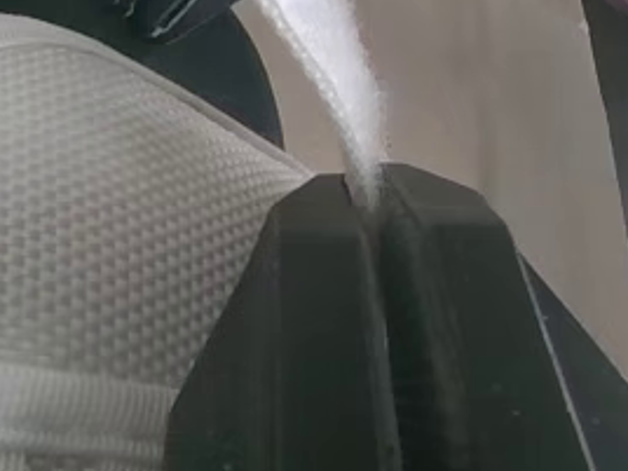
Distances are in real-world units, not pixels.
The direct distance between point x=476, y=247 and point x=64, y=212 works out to 0.042 m.
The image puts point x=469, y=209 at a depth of 0.080 m.
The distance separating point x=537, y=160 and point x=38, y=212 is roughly 0.207 m.
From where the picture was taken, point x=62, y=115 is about 0.098 m away.
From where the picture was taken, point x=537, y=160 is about 0.274 m away.
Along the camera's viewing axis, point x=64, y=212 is 0.092 m out.
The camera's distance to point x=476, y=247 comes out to 0.074 m.
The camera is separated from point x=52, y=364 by 0.085 m.
